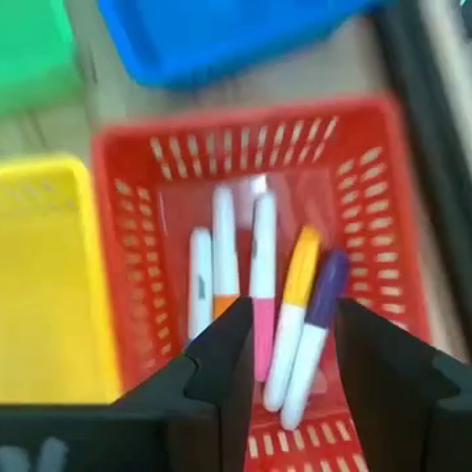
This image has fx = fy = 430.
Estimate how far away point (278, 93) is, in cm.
21.2
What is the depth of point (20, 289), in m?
0.199
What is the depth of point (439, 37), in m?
0.207
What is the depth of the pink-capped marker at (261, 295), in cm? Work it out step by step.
Actual span: about 8.7 cm
Edges: (260, 380), (264, 193)
Span in pixels = sqrt((264 - 260)^2 + (380 - 193)^2) = 187 px
Depth = focal length * actual span / span in pixels = 430 * 8.7 / 187 = 20.0 cm
